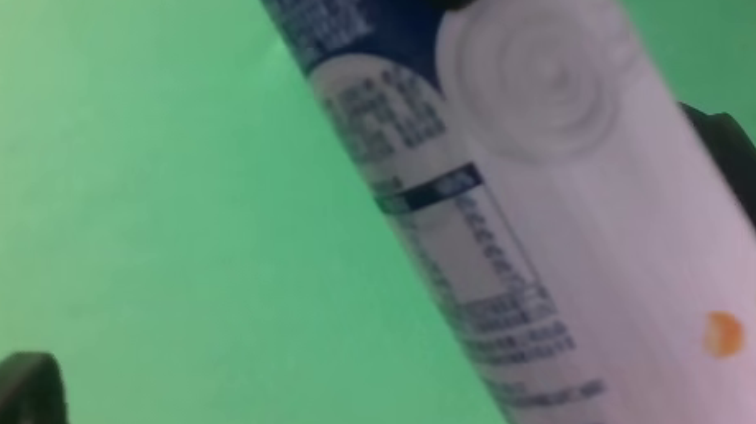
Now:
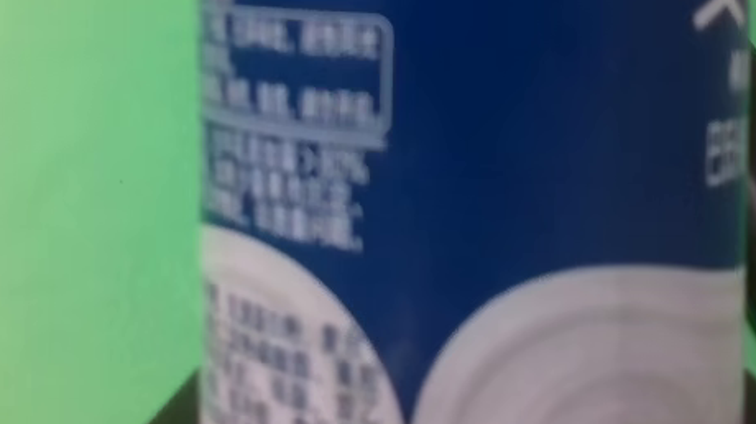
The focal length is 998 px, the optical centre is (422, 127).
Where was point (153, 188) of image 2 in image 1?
[190, 230]
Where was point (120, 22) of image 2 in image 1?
[165, 76]
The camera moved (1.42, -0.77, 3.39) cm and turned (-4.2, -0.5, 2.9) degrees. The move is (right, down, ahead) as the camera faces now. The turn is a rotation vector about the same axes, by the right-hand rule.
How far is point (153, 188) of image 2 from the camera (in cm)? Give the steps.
Match in image 1: (190, 230)
Lens distortion: small
With the camera's turn undone = (190, 230) rotated by (4.2, 0.5, -2.9) degrees = (204, 168)
Parallax in x = 204 - 153 = 51 px
Pixels from centre = 204 - 422 = -218 px
Depth = (focal length · move right - pixels from centre · move ahead) / parallax = (998 · 1.42 - (-218) · 3.39) / 51 = (1417.16 - (-739.02)) / 51 = 2156.18 / 51 = 42.3 cm
